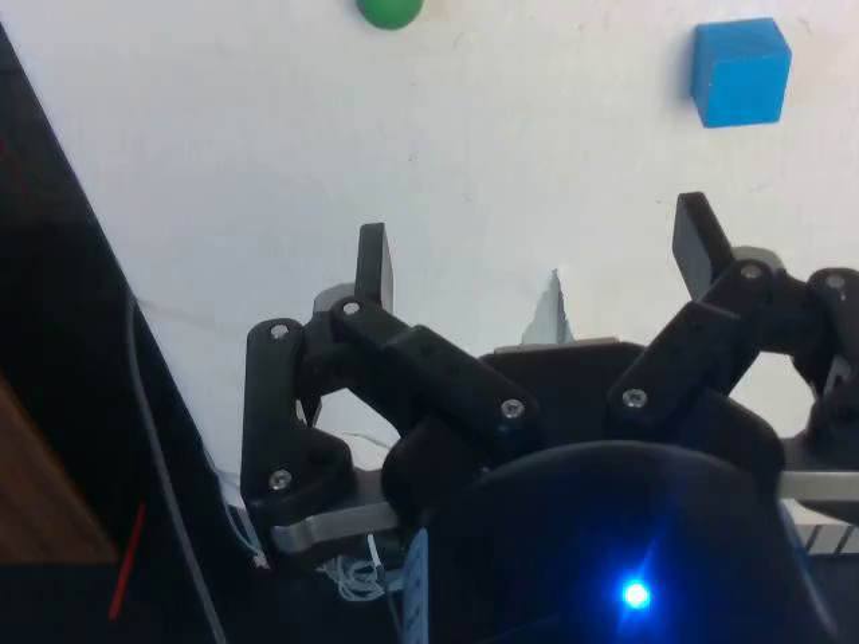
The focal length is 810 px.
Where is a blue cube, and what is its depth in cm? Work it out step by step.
Location: (738, 71)
Edge pixels: (689, 76), (789, 69)
Size in the image = sqrt((789 - 689)^2 + (76 - 69)^2) = 100 px
Actual size: about 6.8 cm
Distance = focal length * actual size / size in the image = 810 * 6.8 / 100 = 55.1 cm
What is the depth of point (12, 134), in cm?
154.8
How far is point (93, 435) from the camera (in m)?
1.381
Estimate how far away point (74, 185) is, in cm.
162.1
